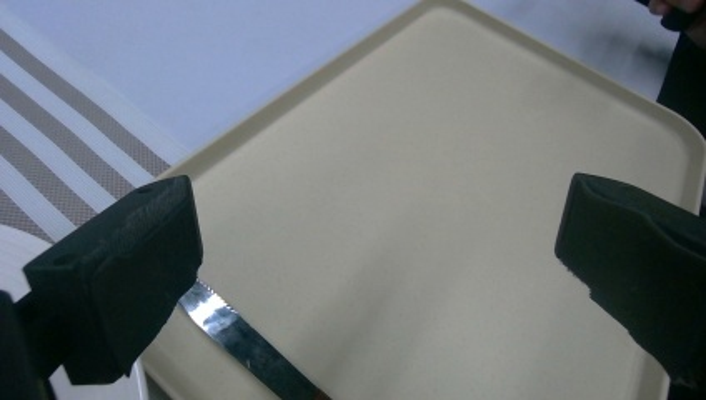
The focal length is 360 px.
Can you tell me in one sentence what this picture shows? Two dark gripper fingers reach over a large beige tray with a serrated knife on its lower left, set on a white surface beside a striped brown-and-white cloth or mat.
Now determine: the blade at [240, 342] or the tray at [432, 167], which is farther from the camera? tray
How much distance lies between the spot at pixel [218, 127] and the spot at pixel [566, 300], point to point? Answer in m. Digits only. 0.238
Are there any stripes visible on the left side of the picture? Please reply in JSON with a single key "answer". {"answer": "yes"}
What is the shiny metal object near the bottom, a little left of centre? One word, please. Knife
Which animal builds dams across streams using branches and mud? Beavers build dams across streams.
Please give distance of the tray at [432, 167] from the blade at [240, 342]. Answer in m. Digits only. 0.158
